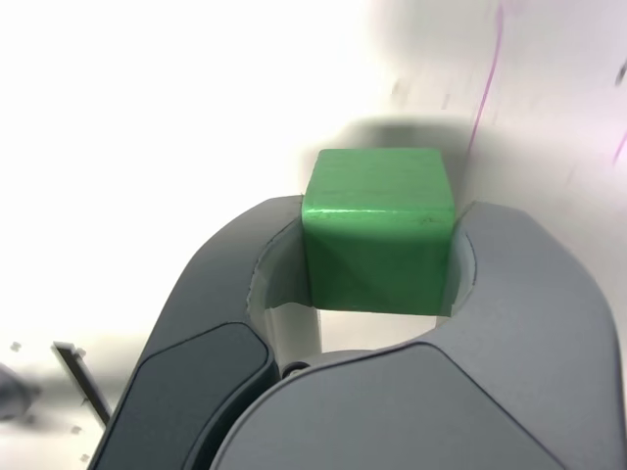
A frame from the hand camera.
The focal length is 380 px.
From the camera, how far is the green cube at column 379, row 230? 9.9cm
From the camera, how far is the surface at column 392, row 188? 10.5cm
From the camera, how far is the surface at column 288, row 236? 9.9cm
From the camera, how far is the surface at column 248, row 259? 9.0cm
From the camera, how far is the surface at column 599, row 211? 18.0cm
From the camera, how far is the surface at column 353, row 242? 10.3cm
